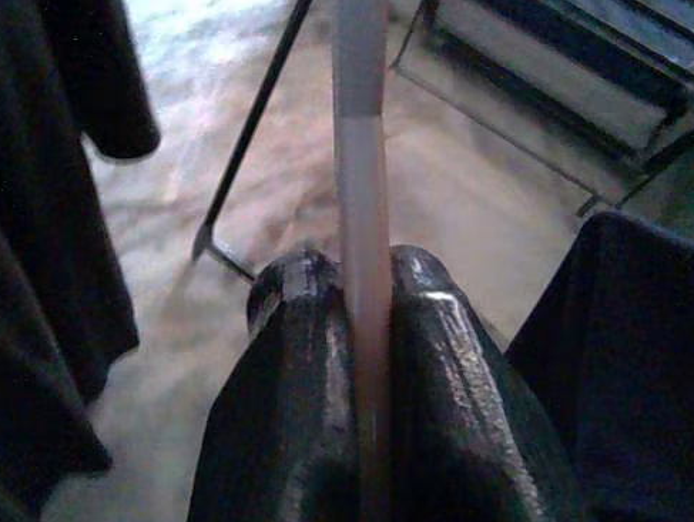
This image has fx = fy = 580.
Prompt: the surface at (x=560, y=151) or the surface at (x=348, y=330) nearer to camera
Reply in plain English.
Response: Closer: the surface at (x=348, y=330)

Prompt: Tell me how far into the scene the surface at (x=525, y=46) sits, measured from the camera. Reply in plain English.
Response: Roughly 1046 mm.

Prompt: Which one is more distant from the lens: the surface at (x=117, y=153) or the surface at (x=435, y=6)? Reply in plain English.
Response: The surface at (x=435, y=6) is further.

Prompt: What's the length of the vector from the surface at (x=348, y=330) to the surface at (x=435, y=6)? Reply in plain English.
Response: Looks like 1121 mm.

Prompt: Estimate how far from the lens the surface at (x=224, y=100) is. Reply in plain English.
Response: 968 mm from the camera.

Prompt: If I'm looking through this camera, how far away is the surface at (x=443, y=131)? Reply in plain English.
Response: 1056 mm from the camera.

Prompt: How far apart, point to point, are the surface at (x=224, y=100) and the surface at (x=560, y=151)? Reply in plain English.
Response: I get 635 mm.

